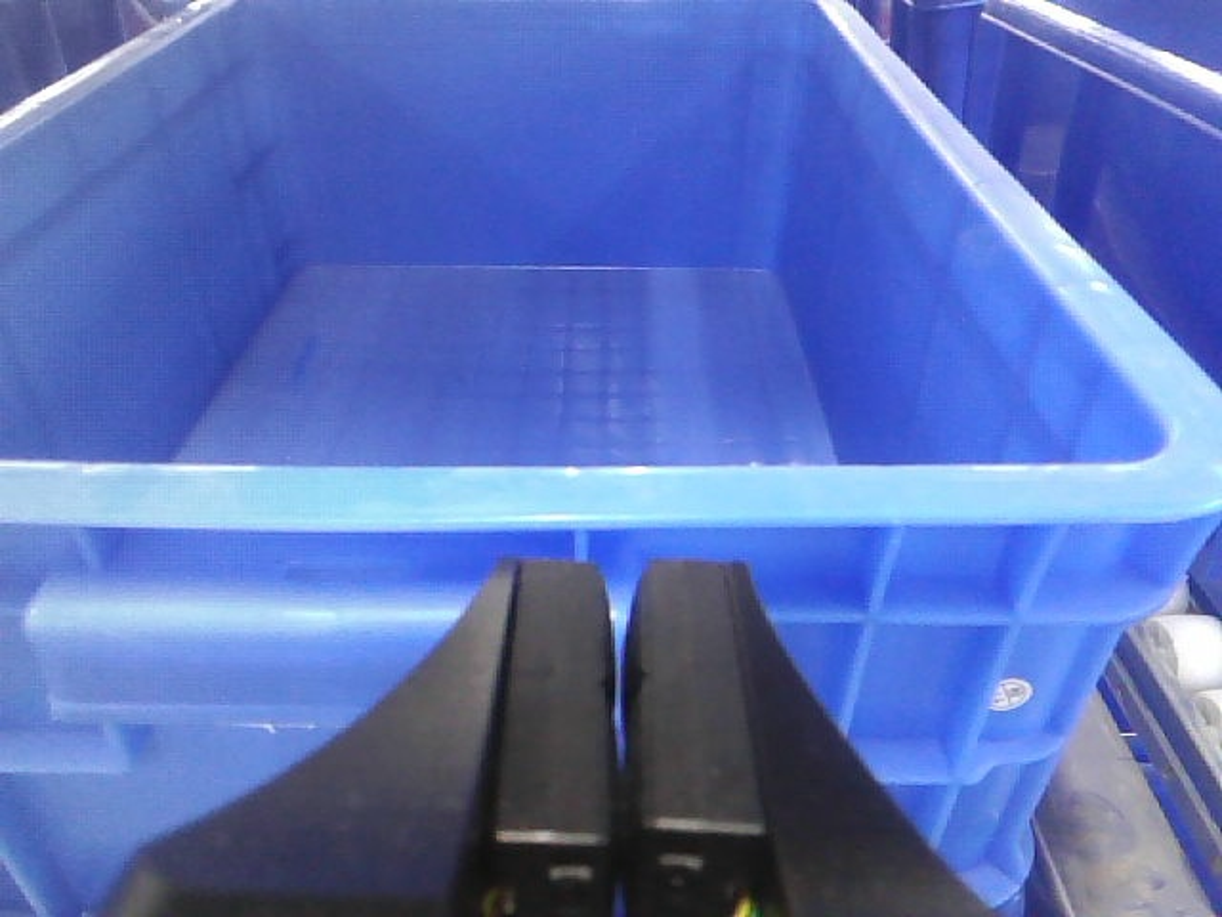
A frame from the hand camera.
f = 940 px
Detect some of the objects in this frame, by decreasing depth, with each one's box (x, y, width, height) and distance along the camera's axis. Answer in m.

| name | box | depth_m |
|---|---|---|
| blue plastic bin | [0, 0, 1222, 915] | 0.533 |
| blue plastic bin | [970, 0, 252, 380] | 0.428 |

